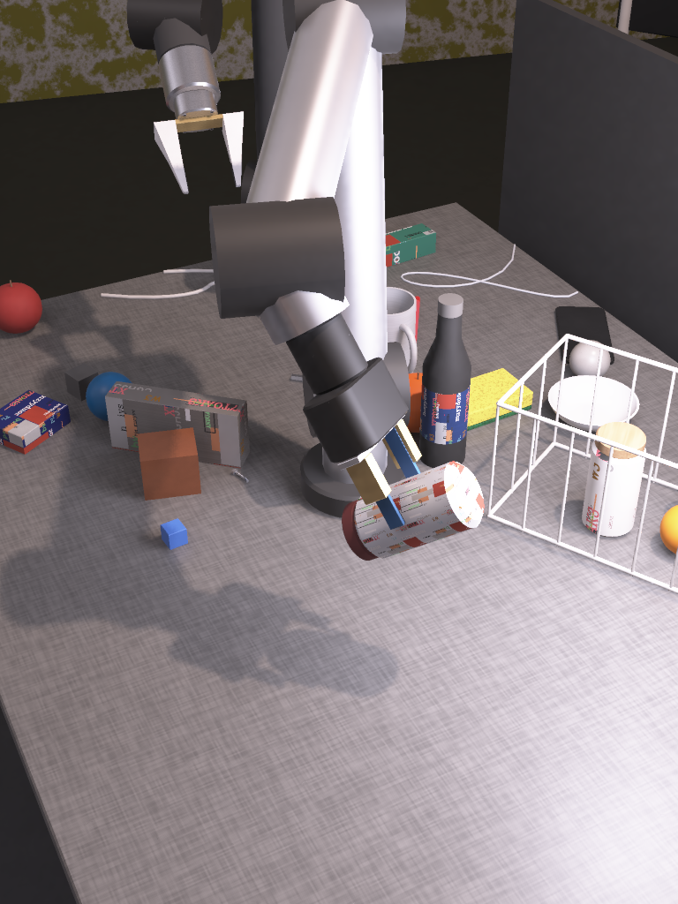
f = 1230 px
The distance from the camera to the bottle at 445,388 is 150 centimetres.
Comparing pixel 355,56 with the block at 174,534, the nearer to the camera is pixel 355,56.
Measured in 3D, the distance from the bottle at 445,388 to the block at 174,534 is 37 centimetres.
